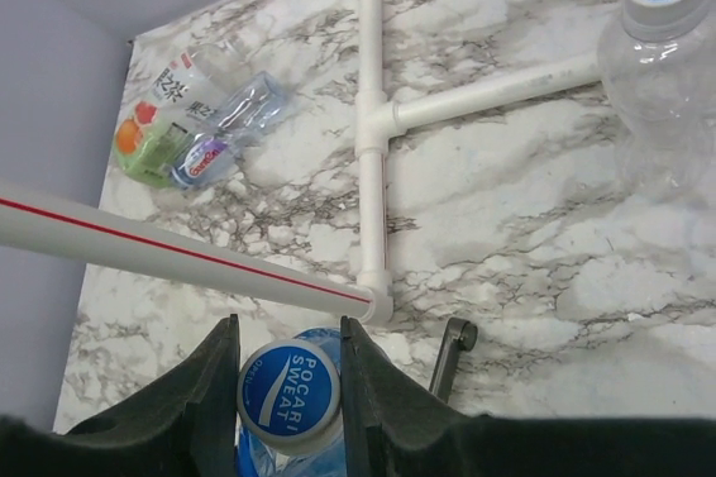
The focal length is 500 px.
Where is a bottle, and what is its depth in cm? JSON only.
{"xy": [306, 409], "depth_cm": 13.1}
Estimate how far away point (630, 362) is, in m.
0.357
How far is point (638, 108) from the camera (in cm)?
25.0
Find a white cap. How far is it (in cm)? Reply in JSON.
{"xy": [667, 3], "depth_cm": 19.9}
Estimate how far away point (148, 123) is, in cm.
62.2
